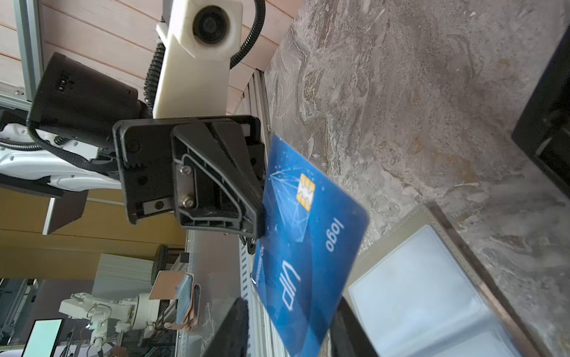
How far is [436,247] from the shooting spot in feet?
0.567

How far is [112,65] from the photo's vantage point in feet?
1.858

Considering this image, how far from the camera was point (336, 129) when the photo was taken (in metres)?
0.301

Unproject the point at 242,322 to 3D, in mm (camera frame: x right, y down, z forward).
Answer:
(-13, 42, 81)

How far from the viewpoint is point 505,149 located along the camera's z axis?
15.5 cm

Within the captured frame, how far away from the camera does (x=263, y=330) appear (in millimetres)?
351

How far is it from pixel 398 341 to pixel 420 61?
21.4 cm

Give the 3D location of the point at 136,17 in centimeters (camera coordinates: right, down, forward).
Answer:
(-30.2, -30.7, 50.0)

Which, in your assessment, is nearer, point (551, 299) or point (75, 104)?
point (551, 299)

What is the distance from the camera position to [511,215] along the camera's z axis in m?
0.147

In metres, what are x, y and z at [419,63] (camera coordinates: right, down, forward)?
(0.121, -0.097, 0.219)

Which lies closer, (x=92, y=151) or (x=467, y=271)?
(x=467, y=271)

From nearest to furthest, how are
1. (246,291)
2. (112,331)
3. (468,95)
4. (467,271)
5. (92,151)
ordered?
1. (467,271)
2. (468,95)
3. (92,151)
4. (246,291)
5. (112,331)

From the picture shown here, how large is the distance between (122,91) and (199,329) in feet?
1.722

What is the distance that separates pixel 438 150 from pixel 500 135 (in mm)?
39

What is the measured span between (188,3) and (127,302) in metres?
1.041

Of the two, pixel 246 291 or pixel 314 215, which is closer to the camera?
pixel 314 215

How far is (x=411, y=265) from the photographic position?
0.184 metres

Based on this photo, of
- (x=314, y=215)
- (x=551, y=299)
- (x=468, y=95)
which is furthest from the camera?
(x=468, y=95)

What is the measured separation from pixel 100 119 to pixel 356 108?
24.1cm

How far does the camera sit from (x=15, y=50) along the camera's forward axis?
1.673 feet

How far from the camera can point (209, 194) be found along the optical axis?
0.545 feet

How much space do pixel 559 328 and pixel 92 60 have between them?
0.778 m
